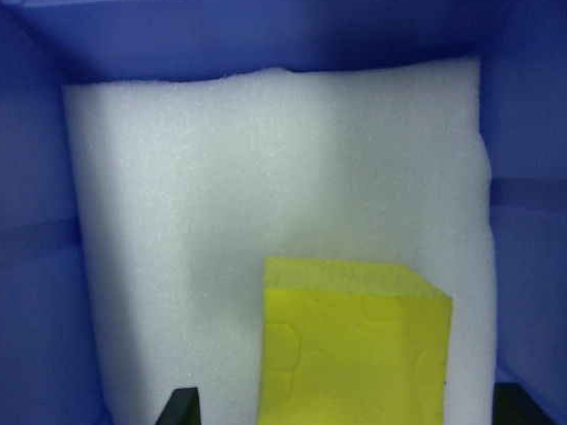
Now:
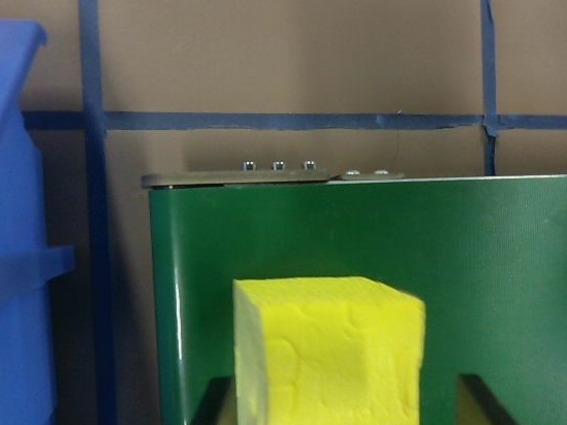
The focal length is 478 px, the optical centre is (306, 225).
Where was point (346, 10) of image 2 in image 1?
out of view
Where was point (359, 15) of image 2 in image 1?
out of view
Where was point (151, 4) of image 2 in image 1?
out of view
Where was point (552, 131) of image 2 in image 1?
out of view
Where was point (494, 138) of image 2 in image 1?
out of view
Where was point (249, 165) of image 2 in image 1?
out of view
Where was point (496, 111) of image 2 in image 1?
out of view
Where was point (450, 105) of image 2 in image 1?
out of view
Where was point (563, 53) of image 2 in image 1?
out of view
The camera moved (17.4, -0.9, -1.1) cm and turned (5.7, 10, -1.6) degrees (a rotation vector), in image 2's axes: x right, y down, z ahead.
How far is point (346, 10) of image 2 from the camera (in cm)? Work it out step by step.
Same point in image 1: out of view, so can't triangulate
Depth by eye: about 29.0 cm
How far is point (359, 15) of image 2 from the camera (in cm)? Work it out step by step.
Same point in image 1: out of view, so can't triangulate
Depth by eye: about 29.2 cm
